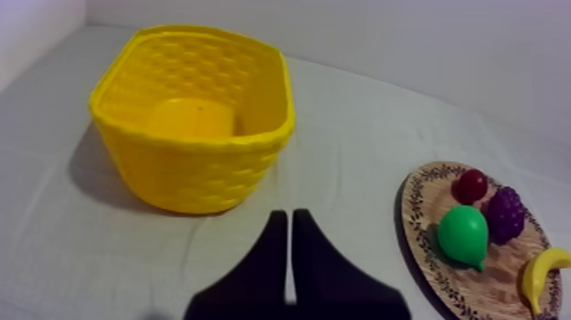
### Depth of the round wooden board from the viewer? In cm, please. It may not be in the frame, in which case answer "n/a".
41.1

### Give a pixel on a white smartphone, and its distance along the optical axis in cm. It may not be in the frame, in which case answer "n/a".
n/a

